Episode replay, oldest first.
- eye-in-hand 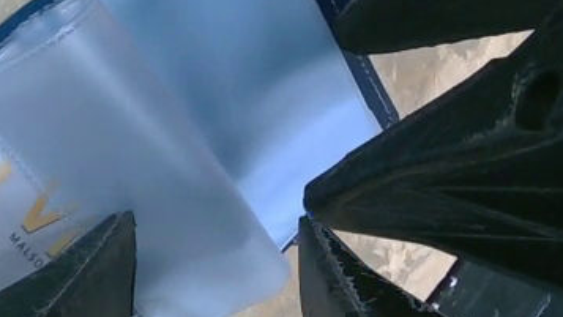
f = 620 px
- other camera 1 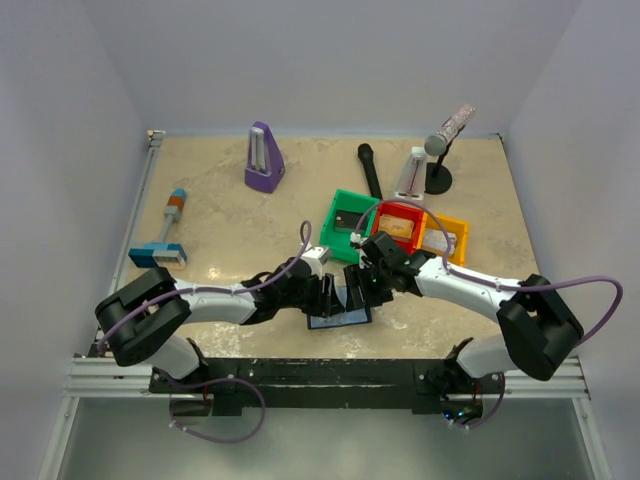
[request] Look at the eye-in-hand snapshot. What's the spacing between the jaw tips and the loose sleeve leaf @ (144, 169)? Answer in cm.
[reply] 2.2 centimetres
